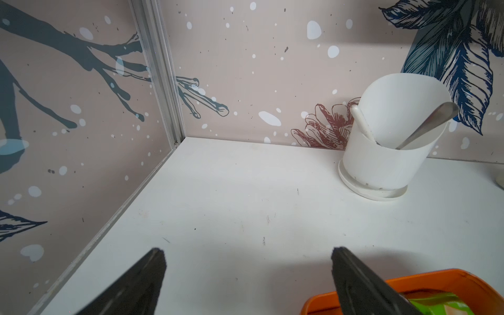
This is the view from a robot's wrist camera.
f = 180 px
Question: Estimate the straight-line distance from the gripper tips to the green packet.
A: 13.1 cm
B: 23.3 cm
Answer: B

